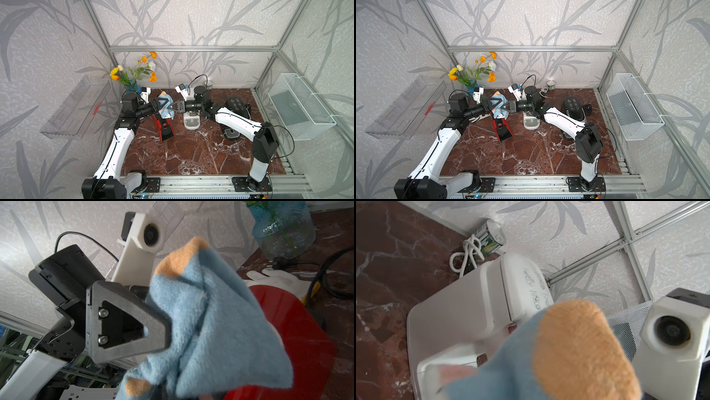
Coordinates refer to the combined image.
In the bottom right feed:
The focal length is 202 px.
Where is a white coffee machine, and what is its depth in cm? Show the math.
Position in the image: (459, 310)
Edges: (410, 372), (531, 260)
Span in pixels = √((531 - 410)² + (372 - 260)²) = 165 px
Real span ≈ 25.9 cm
Distance = focal length × real span / span in pixels = 202 × 25.9 / 165 = 31.7 cm
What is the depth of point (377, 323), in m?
0.316
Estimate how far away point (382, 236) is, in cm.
36.6
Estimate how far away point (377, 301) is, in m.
0.325
